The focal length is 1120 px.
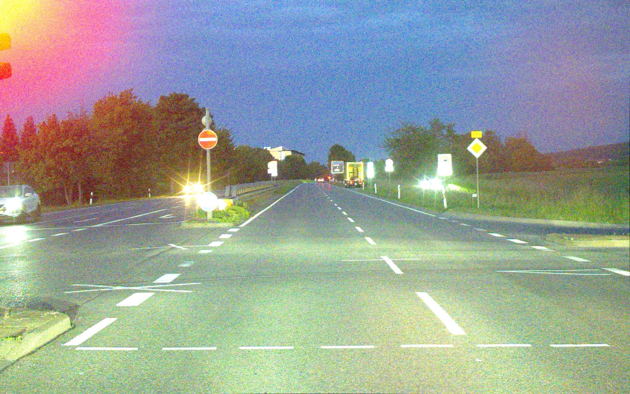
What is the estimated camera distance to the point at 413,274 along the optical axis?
58.0ft

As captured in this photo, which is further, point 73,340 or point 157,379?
point 73,340

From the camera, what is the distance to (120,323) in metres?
11.7

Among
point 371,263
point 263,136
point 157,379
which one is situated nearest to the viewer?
point 157,379

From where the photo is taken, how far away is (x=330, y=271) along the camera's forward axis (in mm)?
18336

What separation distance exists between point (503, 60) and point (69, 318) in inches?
1425

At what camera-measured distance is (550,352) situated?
9836 mm

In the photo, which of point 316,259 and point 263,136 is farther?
point 263,136

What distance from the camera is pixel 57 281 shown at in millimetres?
16833

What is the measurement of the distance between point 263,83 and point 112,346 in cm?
2517

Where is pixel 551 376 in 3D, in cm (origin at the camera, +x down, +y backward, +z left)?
(140, -864, -183)

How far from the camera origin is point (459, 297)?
14426 millimetres

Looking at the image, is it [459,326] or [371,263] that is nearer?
[459,326]

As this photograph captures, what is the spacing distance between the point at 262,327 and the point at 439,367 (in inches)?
116

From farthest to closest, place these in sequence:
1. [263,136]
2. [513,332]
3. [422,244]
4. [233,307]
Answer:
1. [263,136]
2. [422,244]
3. [233,307]
4. [513,332]

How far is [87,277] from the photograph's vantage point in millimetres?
17446

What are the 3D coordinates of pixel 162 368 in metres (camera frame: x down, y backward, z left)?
(1.41, -9.14, 1.22)

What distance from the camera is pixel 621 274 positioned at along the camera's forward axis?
18.0m

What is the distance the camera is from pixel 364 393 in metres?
7.94

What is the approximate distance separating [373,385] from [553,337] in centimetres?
319

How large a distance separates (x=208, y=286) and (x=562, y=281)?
210 inches

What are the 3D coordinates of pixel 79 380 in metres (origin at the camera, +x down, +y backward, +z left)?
(1.42, -8.62, 1.79)

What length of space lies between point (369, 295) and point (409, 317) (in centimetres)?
248
